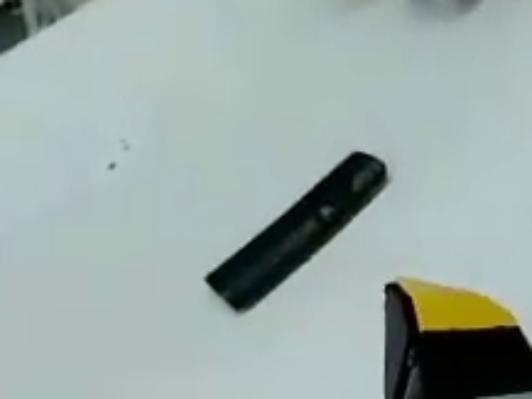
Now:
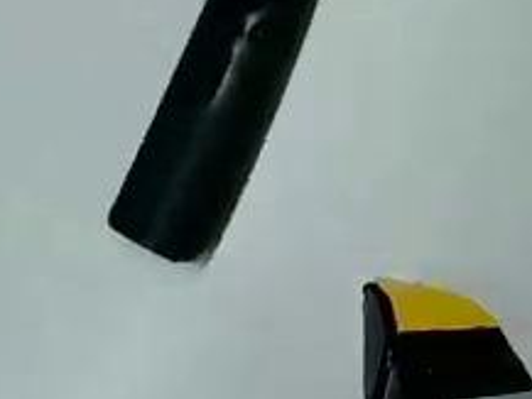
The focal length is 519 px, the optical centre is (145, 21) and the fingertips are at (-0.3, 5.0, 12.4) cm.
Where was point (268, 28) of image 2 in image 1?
[330, 218]
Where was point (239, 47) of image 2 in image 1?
[311, 222]
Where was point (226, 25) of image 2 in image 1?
[312, 207]
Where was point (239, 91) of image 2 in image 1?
[301, 241]
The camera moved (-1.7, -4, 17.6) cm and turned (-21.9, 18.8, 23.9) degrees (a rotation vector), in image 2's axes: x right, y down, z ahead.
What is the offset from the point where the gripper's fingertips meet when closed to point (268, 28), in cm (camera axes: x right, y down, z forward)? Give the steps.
Match in image 1: (330, 218)
Lens distortion: too large to triangulate
Estimated depth ≈ 19.4 cm
Right of the camera = (x - centre x) * depth / focal length = (268 - 145) * 19.4 / 519 = 4.6 cm
Down from the camera = (y - centre y) * depth / focal length = (28 - 21) * 19.4 / 519 = 0.3 cm
Offset = (right, down, depth) - fingertips = (4.6, 0.3, 19.4) - (-0.3, 5.0, 12.4) = (4.9, -4.7, 7.0) cm
Between the fingers? no
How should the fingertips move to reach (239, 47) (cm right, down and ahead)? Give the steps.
Match in image 1: (311, 222)
Lens distortion: too large to triangulate
Estimated depth ≈ 19.5 cm
Right of the camera = (x - centre x) * depth / focal length = (239 - 145) * 19.5 / 519 = 3.5 cm
Down from the camera = (y - centre y) * depth / focal length = (47 - 21) * 19.5 / 519 = 1.0 cm
Offset = (right, down, depth) - fingertips = (3.5, 1.0, 19.5) - (-0.3, 5.0, 12.4) = (3.8, -4.0, 7.1) cm
Between the fingers? no
